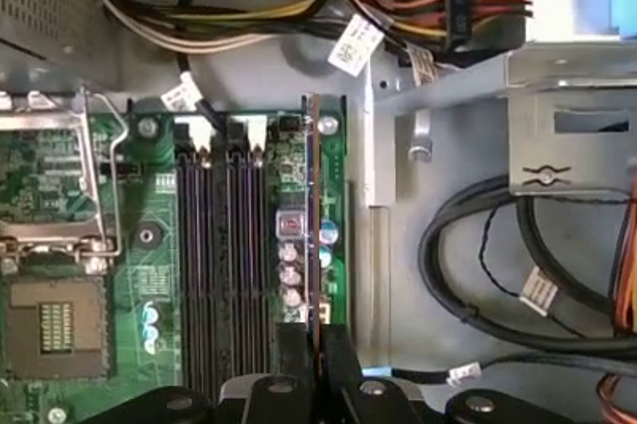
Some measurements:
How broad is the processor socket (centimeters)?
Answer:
Around 4.1 cm across.
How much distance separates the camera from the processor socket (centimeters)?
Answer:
25.3 cm.
